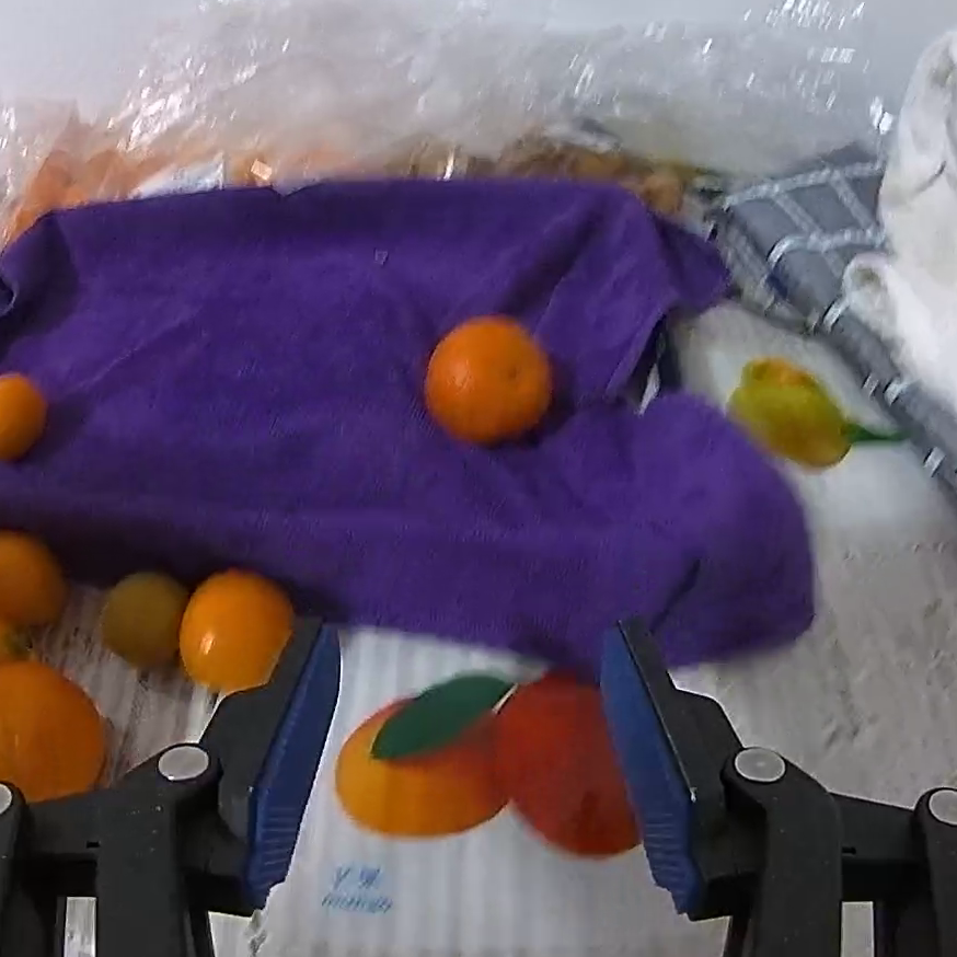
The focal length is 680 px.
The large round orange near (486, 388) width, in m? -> 0.041
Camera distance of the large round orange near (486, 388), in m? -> 0.209
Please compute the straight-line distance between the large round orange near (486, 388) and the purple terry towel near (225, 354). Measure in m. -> 0.126
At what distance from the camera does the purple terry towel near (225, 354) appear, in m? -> 0.270
